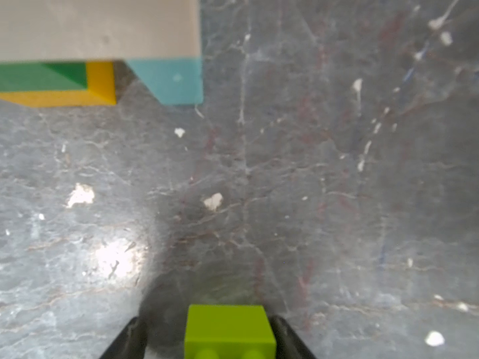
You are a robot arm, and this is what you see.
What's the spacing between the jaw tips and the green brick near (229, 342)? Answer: Approximately 21 millimeters.
